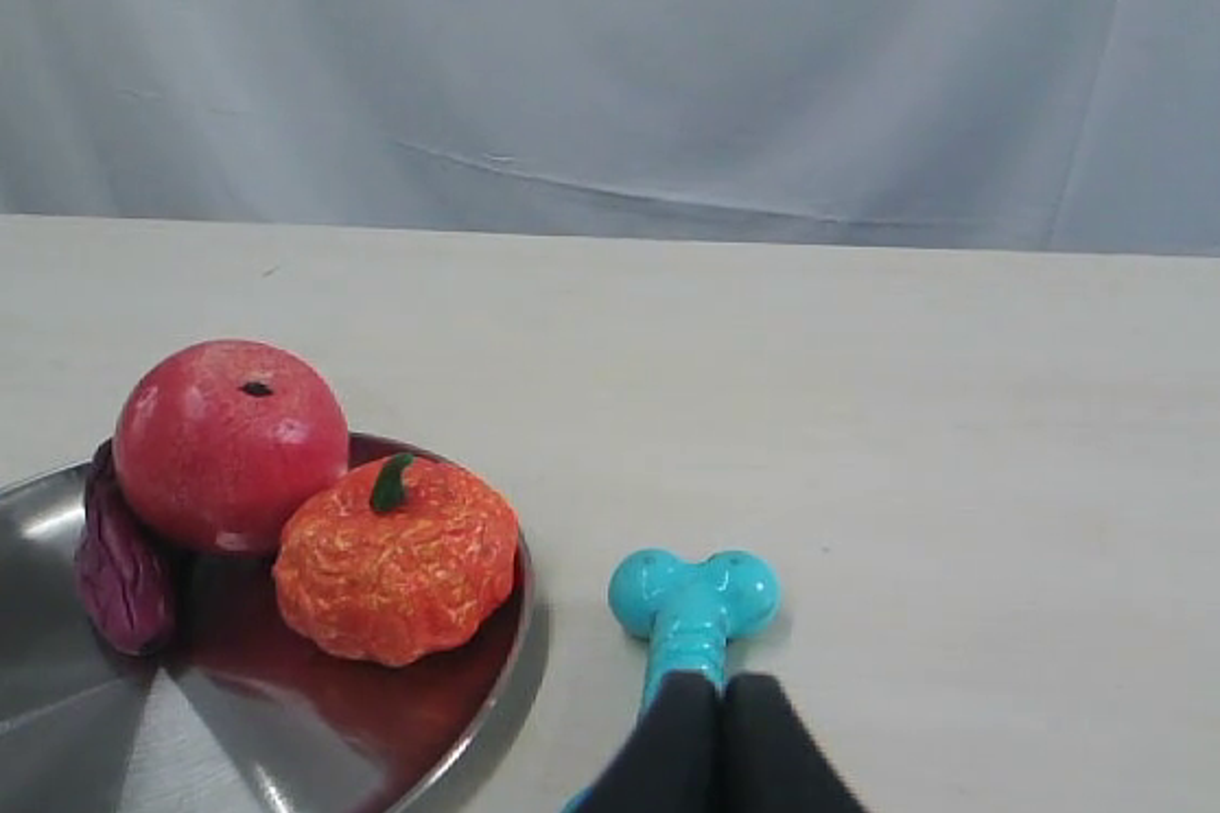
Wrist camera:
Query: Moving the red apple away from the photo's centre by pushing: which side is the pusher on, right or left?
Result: Right
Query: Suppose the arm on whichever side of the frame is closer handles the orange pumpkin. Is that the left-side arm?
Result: Yes
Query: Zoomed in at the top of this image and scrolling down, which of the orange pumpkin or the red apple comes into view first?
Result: The red apple
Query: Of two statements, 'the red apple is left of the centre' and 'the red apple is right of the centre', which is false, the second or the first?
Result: The second
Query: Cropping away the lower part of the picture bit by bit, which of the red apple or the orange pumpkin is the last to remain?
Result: The red apple
